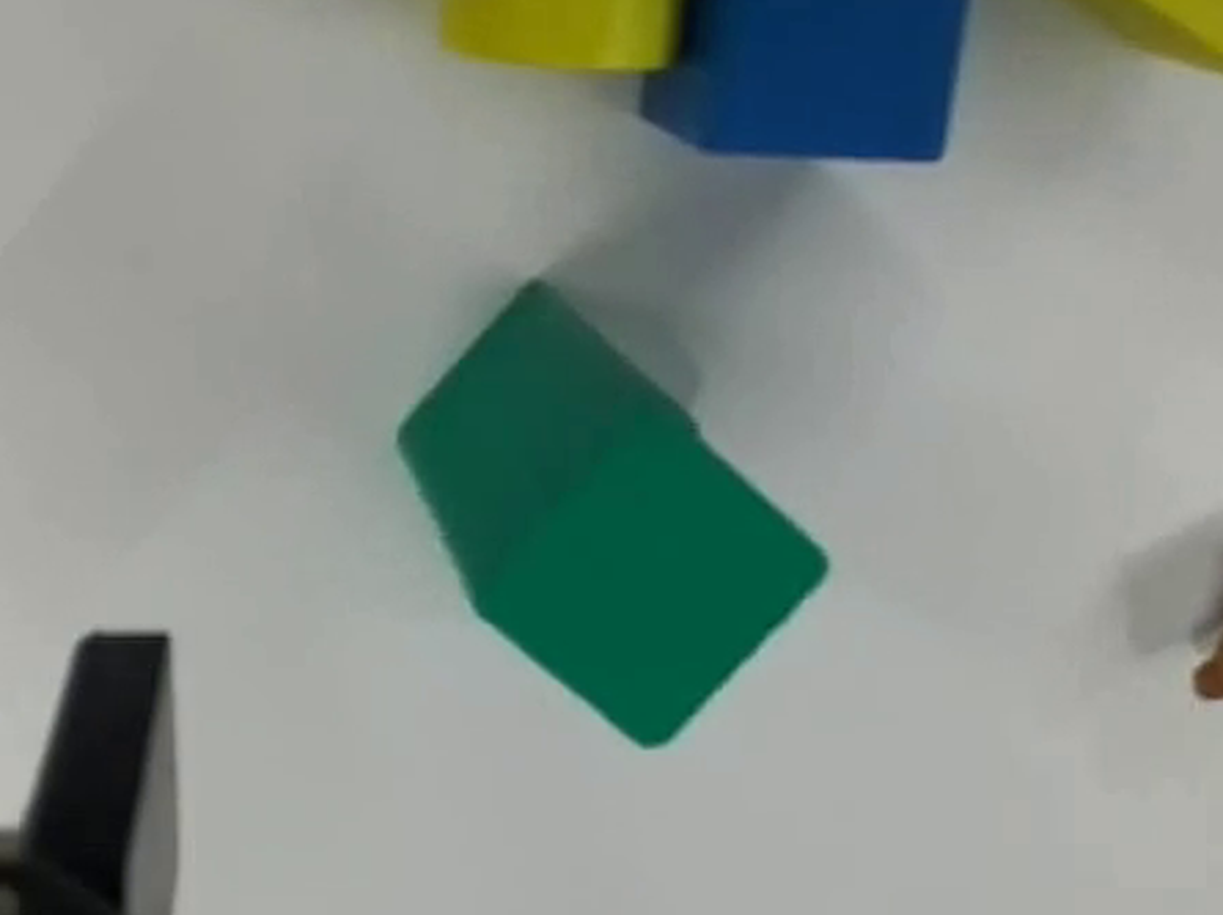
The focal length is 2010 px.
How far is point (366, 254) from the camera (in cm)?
26.5
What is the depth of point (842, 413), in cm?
27.9
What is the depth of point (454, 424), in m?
0.256
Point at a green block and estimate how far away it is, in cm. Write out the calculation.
Location: (638, 567)
Edge pixels: (492, 623), (688, 418)
Span in pixels = √((688 − 492)² + (623 − 418)²) = 284 px
Physical span ≈ 3.0 cm
Depth = focal length × physical span ÷ span in pixels = 2010 × 3.0 ÷ 284 = 21.2 cm
